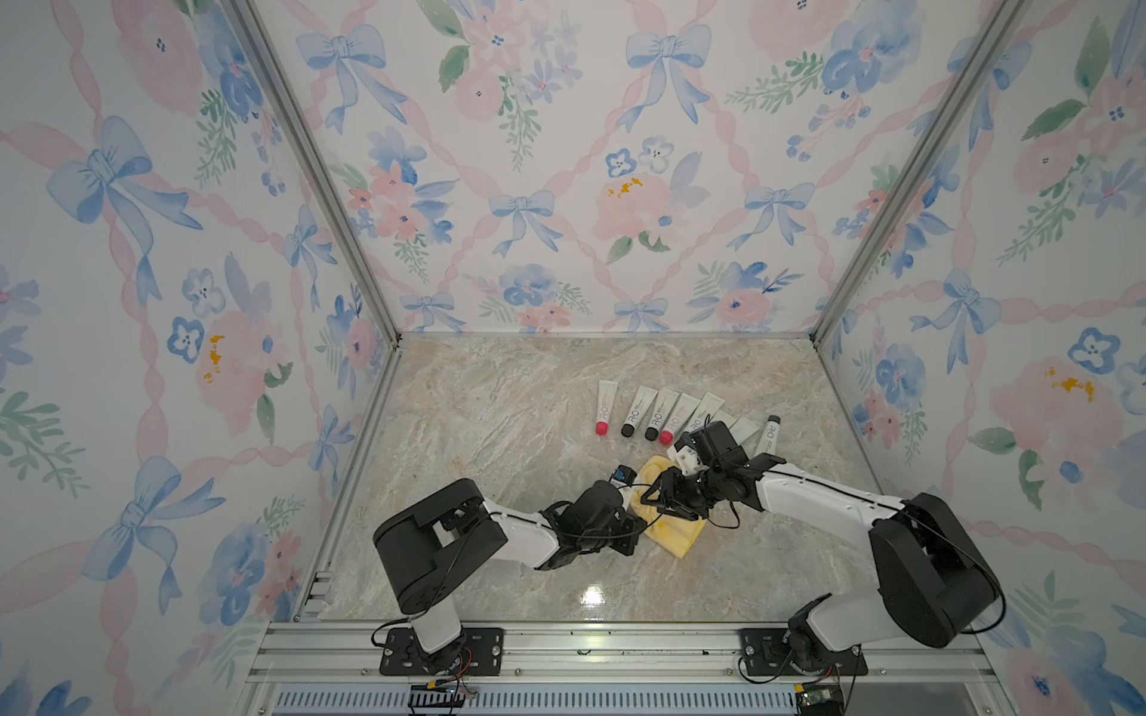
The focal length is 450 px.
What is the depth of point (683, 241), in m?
1.04
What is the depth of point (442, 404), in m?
1.09
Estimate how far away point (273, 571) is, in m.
0.80
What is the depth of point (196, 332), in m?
0.61
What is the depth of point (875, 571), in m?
0.48
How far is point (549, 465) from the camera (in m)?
0.99
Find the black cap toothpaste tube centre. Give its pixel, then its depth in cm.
(665, 399), 108.5 cm
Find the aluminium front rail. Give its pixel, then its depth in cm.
(702, 660), 77.2 cm
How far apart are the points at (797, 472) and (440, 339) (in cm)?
94.9
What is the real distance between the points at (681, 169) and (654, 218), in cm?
11.7
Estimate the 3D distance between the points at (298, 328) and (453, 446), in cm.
39.0
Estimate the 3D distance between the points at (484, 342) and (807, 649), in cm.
96.2
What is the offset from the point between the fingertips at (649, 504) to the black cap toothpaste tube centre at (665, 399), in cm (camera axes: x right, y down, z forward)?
7.3, -19.6, 21.7
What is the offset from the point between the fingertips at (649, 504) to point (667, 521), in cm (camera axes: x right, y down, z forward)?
3.5, 3.4, 0.0
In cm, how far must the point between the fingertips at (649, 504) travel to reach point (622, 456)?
15.5
